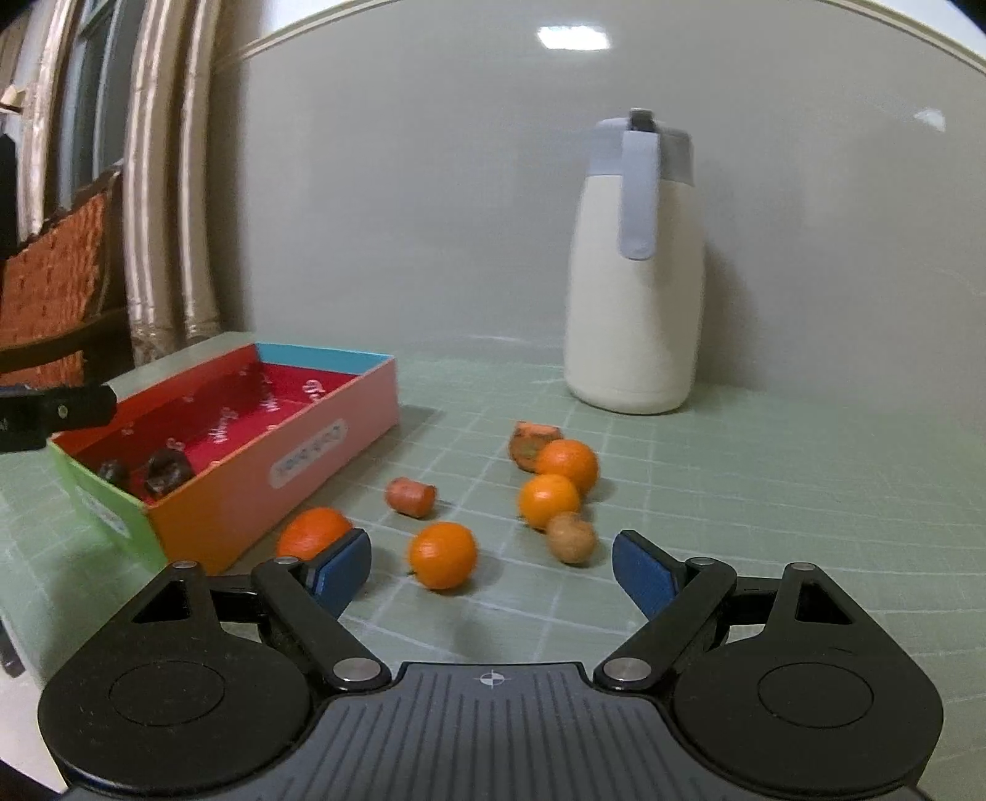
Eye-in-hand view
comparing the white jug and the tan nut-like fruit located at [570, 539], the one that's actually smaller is the tan nut-like fruit.
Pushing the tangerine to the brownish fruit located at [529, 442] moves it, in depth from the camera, farther
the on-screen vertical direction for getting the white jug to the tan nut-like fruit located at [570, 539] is down
